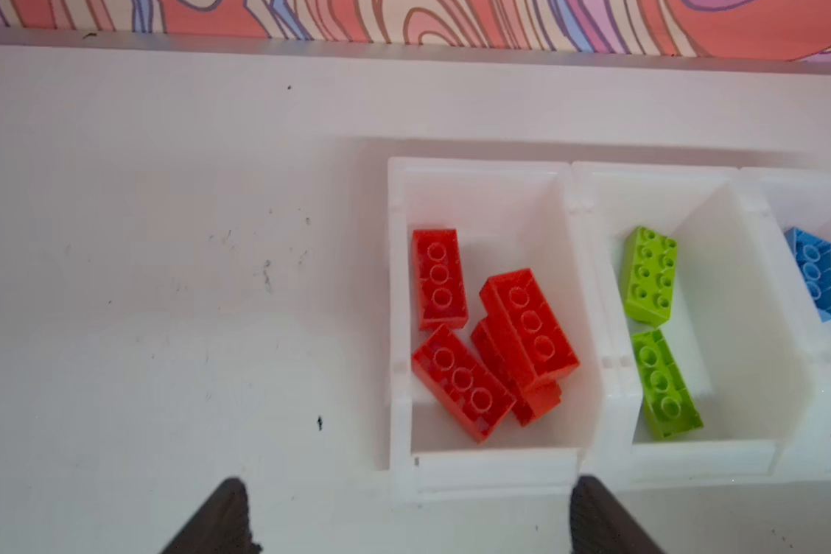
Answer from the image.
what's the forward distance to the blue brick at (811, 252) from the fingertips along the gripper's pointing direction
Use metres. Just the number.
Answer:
0.27
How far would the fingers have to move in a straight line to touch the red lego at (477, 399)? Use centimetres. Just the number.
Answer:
23
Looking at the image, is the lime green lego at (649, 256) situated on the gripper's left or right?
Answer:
right
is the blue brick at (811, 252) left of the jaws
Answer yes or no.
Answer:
No
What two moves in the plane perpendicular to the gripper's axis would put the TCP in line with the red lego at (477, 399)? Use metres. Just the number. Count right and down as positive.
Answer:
0.04, 0.14
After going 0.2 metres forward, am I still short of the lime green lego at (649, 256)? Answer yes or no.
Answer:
Yes
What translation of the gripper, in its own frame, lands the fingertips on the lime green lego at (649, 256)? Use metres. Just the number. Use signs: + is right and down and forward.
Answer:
0.18, 0.09, 0.25
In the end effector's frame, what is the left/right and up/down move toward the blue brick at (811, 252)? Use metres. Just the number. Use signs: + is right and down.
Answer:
0.32, 0.10
